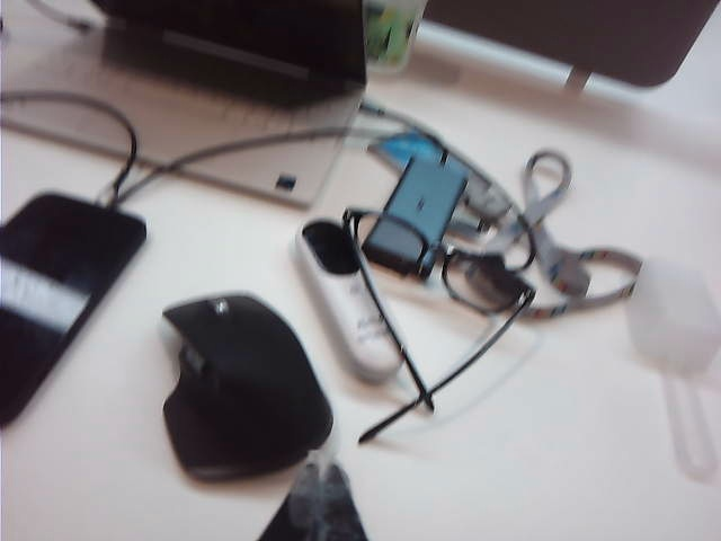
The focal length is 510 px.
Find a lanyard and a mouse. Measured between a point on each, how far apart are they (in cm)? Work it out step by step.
Lanyard: at (562, 260), depth ≈ 40.4 cm
Mouse: at (243, 389), depth ≈ 24.9 cm
Difference in the image plane ≈ 22.3 cm
Depth difference = 40.4 - 24.9 = 15.5 cm
Straight-line distance = sqrt(difference in the image plane^2 + depth difference^2) = sqrt(22.3^2 + 15.5^2) = 27.2 cm
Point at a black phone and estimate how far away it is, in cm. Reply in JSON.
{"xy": [51, 294], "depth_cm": 30.7}
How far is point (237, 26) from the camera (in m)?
0.49
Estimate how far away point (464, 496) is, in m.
0.27
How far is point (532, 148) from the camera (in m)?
0.54
